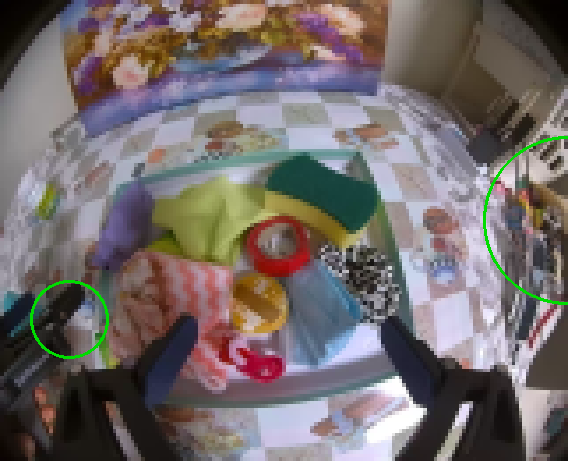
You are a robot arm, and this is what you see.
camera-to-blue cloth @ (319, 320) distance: 13.8 cm
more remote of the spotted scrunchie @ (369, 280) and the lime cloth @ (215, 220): The lime cloth
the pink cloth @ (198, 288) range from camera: 13.8 cm
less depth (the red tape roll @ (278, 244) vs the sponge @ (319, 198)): The sponge
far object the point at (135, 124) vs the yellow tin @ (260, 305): The point at (135, 124)
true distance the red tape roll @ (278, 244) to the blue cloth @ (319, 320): 8.8 cm
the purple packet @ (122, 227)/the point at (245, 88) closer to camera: The purple packet @ (122, 227)
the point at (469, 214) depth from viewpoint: 23.8 cm
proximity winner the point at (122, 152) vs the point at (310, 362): The point at (310, 362)
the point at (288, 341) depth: 15.8 cm
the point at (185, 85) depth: 28.9 cm
